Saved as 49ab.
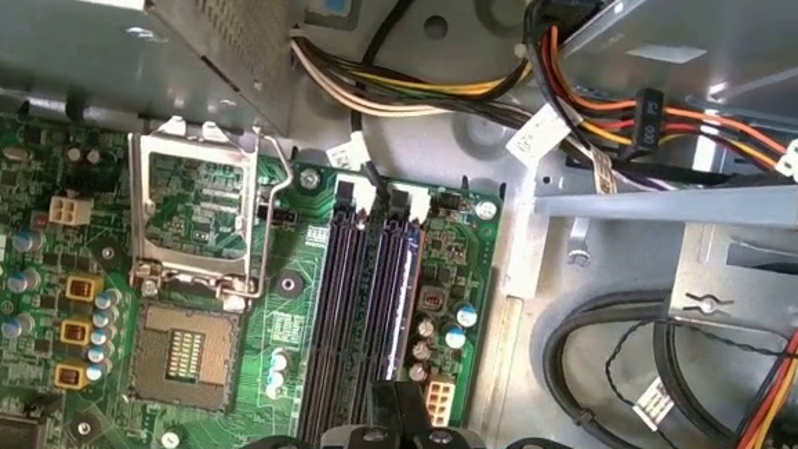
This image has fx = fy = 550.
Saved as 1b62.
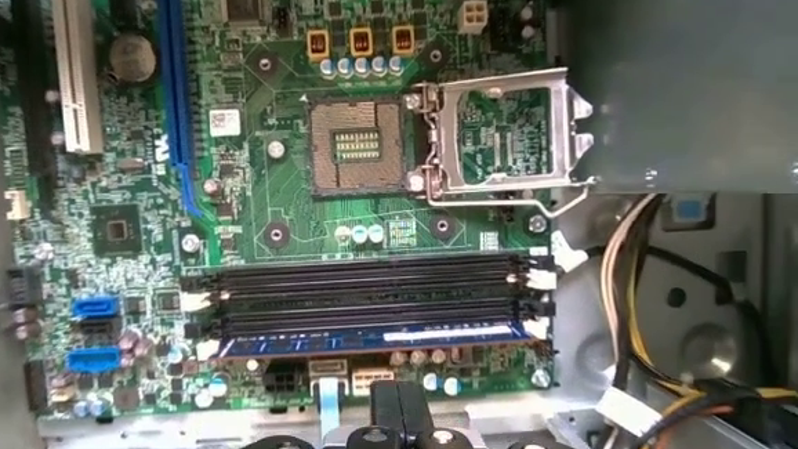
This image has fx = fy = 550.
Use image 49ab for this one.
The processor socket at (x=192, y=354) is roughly 40 mm across.
